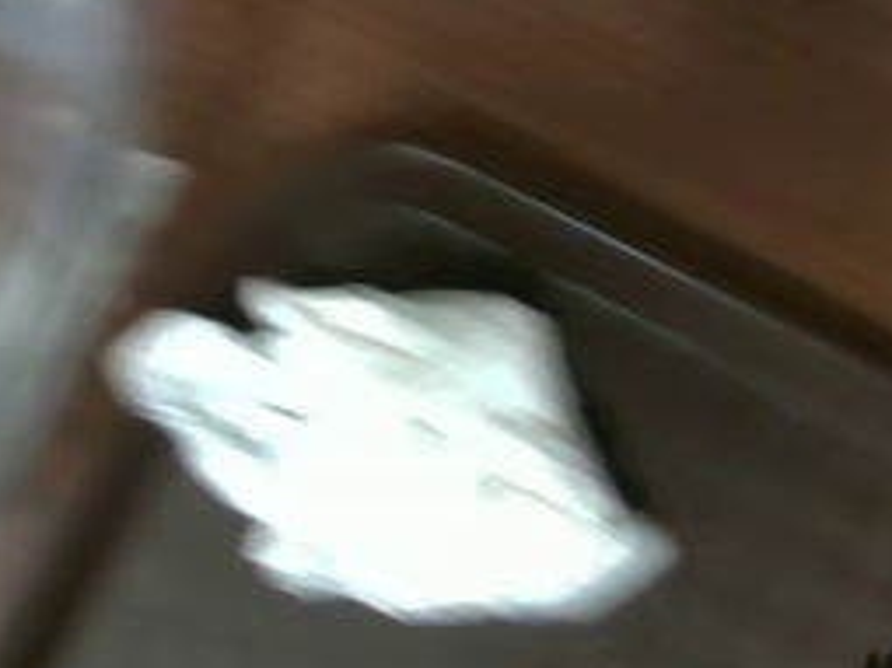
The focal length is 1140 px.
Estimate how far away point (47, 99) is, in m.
0.275
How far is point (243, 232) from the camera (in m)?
0.274
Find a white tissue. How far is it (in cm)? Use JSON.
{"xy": [376, 421], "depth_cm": 23.8}
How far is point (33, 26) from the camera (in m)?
0.279
